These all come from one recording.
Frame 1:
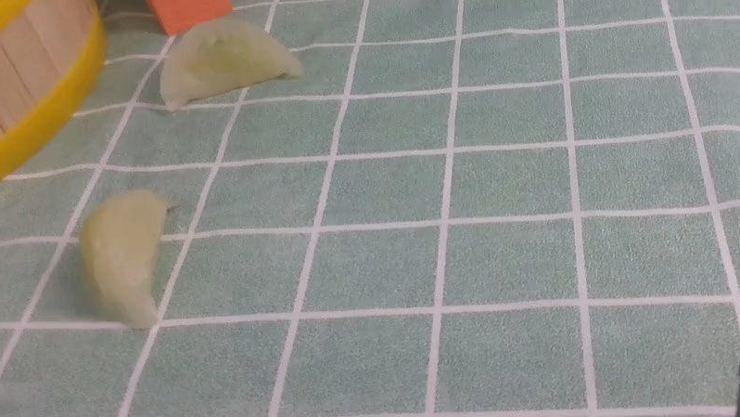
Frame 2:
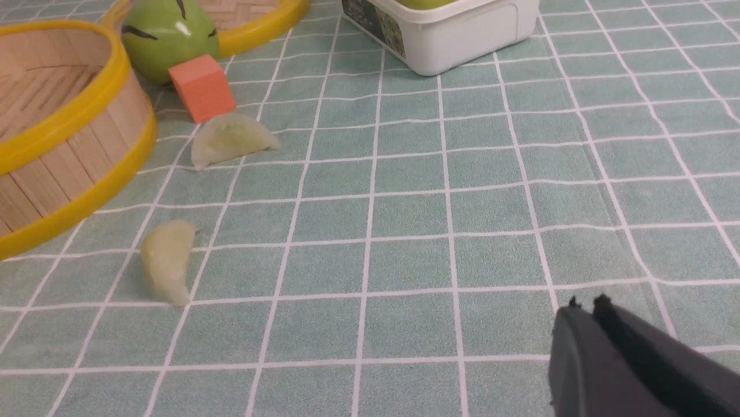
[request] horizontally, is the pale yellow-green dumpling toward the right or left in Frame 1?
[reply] left
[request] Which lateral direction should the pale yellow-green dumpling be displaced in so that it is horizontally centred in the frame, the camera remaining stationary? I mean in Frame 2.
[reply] right
